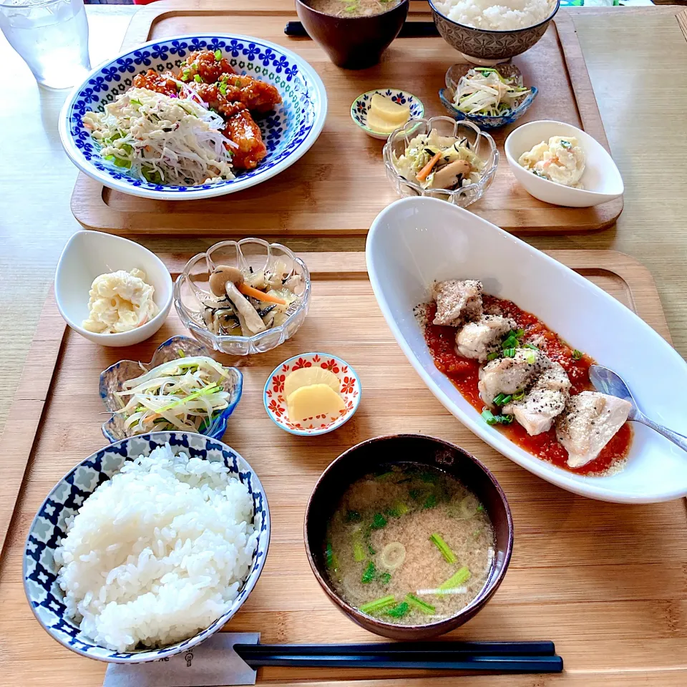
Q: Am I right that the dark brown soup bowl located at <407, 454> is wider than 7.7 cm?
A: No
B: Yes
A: B
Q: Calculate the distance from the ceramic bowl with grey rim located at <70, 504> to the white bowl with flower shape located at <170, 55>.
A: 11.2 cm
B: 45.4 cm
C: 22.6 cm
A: B
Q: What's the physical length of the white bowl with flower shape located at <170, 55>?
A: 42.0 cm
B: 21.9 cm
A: B
